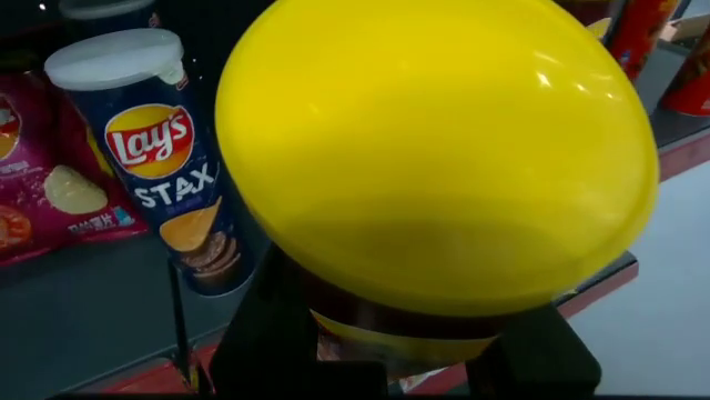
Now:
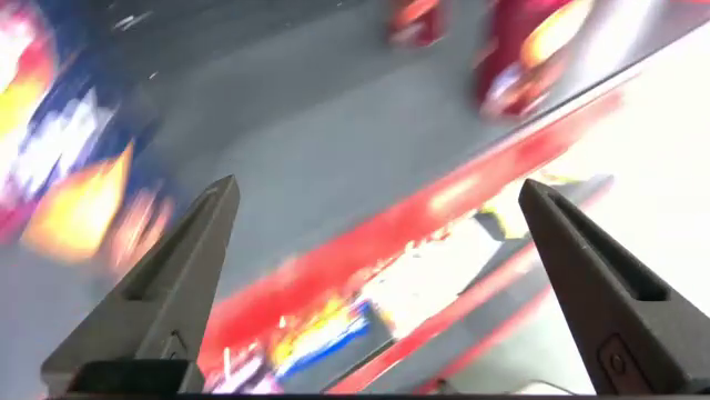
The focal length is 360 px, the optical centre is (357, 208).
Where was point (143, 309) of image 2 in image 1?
on the gripper
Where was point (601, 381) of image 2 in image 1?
on the gripper
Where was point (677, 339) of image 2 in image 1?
on the gripper
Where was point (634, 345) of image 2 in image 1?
on the gripper
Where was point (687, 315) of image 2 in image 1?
on the gripper
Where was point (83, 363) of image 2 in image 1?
on the gripper
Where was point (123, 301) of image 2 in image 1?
on the gripper
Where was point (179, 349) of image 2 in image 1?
on the gripper
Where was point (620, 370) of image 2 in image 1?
on the gripper
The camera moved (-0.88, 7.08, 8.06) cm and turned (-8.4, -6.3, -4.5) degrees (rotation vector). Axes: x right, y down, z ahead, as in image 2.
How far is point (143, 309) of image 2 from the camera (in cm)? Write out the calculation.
In image 1: it moves with the camera, so can't triangulate
Depth ≈ 7.4 cm
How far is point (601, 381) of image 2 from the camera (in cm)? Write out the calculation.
In image 1: it moves with the camera, so can't triangulate
Depth ≈ 8.6 cm
